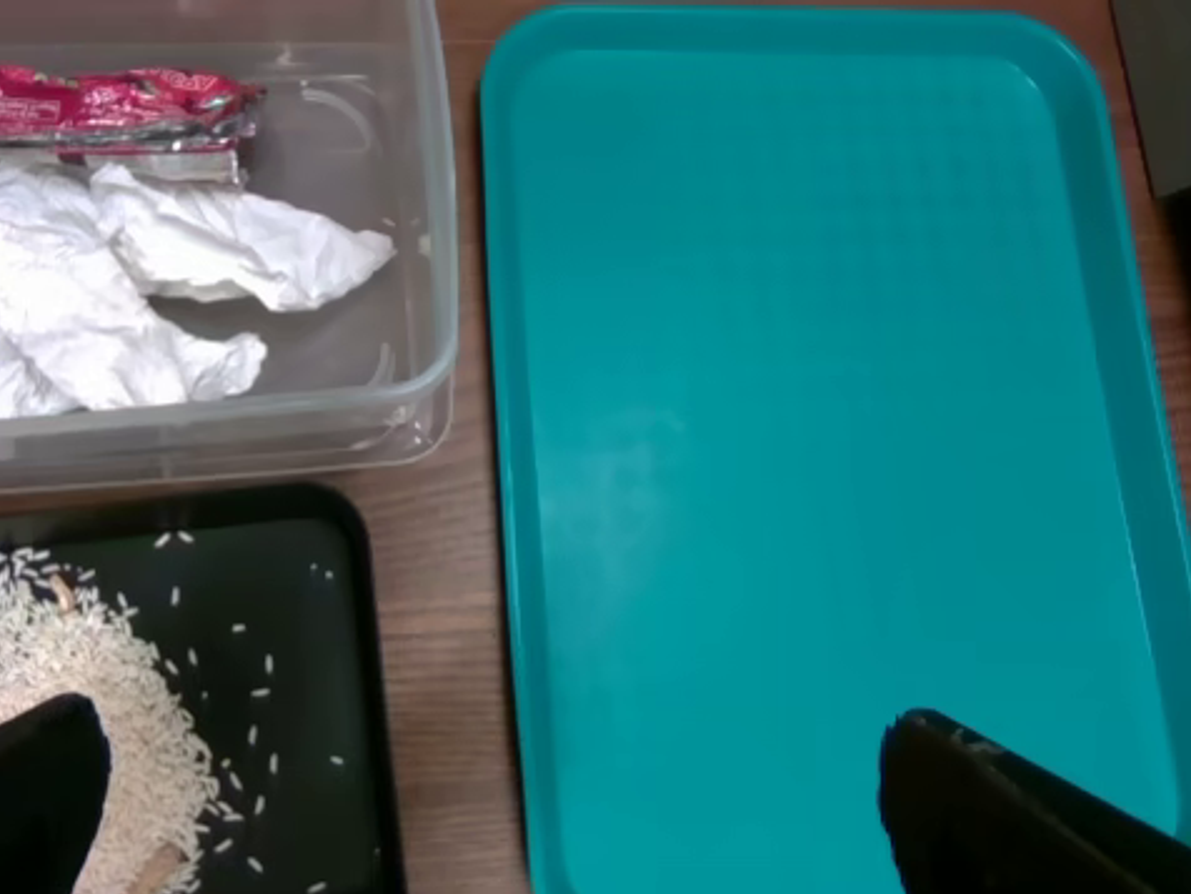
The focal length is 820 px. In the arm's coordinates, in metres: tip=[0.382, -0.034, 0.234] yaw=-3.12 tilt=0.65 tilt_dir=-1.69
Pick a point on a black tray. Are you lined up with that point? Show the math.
Black tray: pixel (296, 624)
Where the gripper would land if lowered straight down: (427, 646)
Gap right in the picture ≈ -0.053 m
Gap up in the picture ≈ 0.008 m
Picture right, in the arm's axes = (cos(yaw), sin(yaw)) = (cos(-3.12), sin(-3.12)) = (-1.000, -0.022)
Picture up, in the arm's axes = (-sin(yaw), cos(yaw)) = (0.022, -1.000)
Move = gap right × picture right + gap up × picture up = -0.053 × (-1.000, -0.022) + 0.008 × (0.022, -1.000) = (0.053, -0.007) m
Target = tip + move = (0.382, -0.034) + (0.053, -0.007) = (0.435, -0.041) m
Distance to move = √(0.053² + (-0.007)²) = 0.053 m
Lined up (within 0.02 m)? 0.053 ≥ 0.02, so no
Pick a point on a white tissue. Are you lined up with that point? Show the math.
White tissue: pixel (96, 286)
Where the gripper would land if lowered straight down: (427, 646)
Gap right in the picture ≈ -0.123 m
Gap up in the picture ≈ 0.126 m
Picture right, in the arm's axes = (cos(yaw), sin(yaw)) = (cos(-3.12), sin(-3.12)) = (-1.000, -0.022)
Picture up, in the arm's axes = (-sin(yaw), cos(yaw)) = (0.022, -1.000)
Move = gap right × picture right + gap up × picture up = -0.123 × (-1.000, -0.022) + 0.126 × (0.022, -1.000) = (0.126, -0.123) m
Target = tip + move = (0.382, -0.034) + (0.126, -0.123) = (0.508, -0.157) m
Distance to move = √(0.126² + (-0.123)²) = 0.176 m
Lined up (within 0.02 m)? 0.176 ≥ 0.02, so no
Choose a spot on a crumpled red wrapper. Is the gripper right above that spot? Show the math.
Crumpled red wrapper: pixel (71, 106)
Where the gripper would land if lowered straight down: (427, 646)
Gap right in the picture ≈ -0.141 m
Gap up in the picture ≈ 0.197 m
Picture right, in the arm's axes = (cos(yaw), sin(yaw)) = (cos(-3.12), sin(-3.12)) = (-1.000, -0.022)
Picture up, in the arm's axes = (-sin(yaw), cos(yaw)) = (0.022, -1.000)
Move = gap right × picture right + gap up × picture up = -0.141 × (-1.000, -0.022) + 0.197 × (0.022, -1.000) = (0.145, -0.194) m
Target = tip + move = (0.382, -0.034) + (0.145, -0.194) = (0.527, -0.228) m
Distance to move = √(0.145² + (-0.194)²) = 0.242 m
Lined up (within 0.02 m)? 0.242 ≥ 0.02, so no
